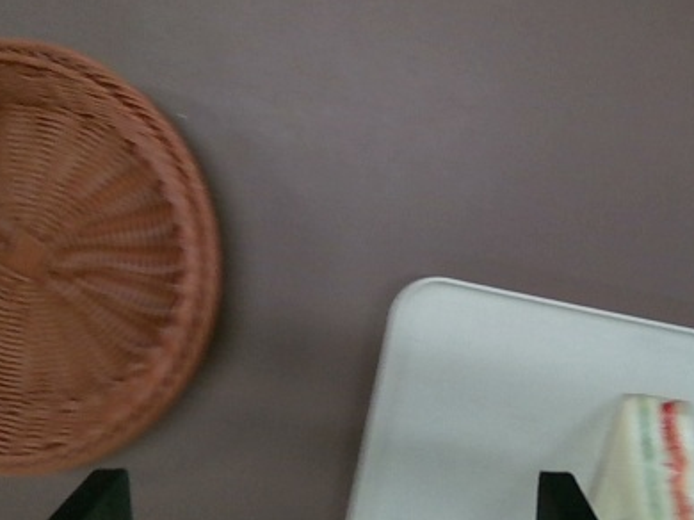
How far apart are the jaw tips and the sandwich at (662,490)? Tell me briefly.
380 mm, roughly.

Measure the gap from the fingertips to the tray at (492,446). Tell me briefly.
About 380 mm straight-line.

The empty basket at (4,250), left or right of the fingertips, and how much? Tell me briefly.
Something like 268 mm to the left.

By how much should the gripper move forward to bring its tips level with the empty basket at (4,250)? Tell me briefly.
Looks like 344 mm.

In the gripper's own coordinates, how far up or down is the empty basket at (4,250) from its approach axis? Tell me briefly.
Should be 2 mm up.

